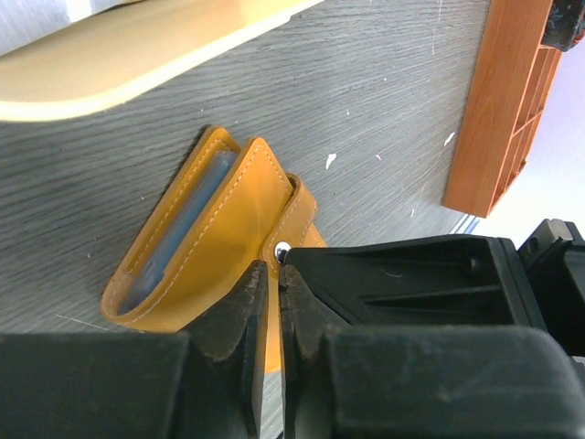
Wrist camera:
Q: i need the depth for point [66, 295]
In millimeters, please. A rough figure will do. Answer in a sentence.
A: Relative to the camera, point [66, 295] sits at a depth of 111 mm.
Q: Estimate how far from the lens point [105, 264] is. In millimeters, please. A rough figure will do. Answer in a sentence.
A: Along the camera's viewing axis, point [105, 264] is 119 mm out.
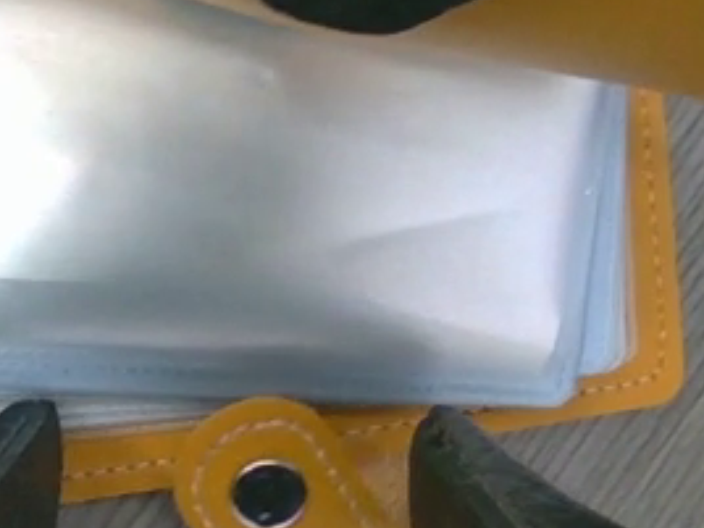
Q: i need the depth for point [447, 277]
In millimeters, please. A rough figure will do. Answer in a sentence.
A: Relative to the camera, point [447, 277] sits at a depth of 145 mm.
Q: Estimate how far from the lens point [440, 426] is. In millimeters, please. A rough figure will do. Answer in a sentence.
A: Along the camera's viewing axis, point [440, 426] is 132 mm out.
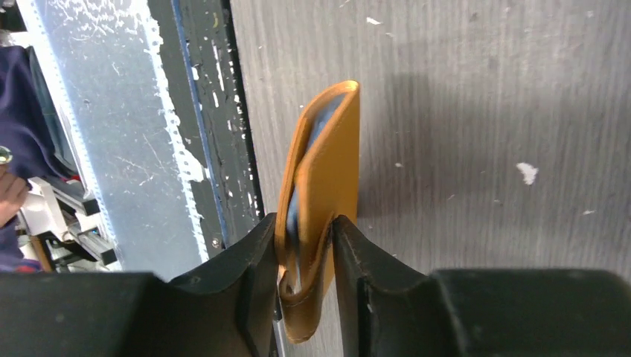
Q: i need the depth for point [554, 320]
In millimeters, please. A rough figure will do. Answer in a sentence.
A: Relative to the camera, point [554, 320] sits at a depth of 31 mm.
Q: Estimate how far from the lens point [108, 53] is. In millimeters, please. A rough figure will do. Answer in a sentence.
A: Along the camera's viewing axis, point [108, 53] is 384 mm out.
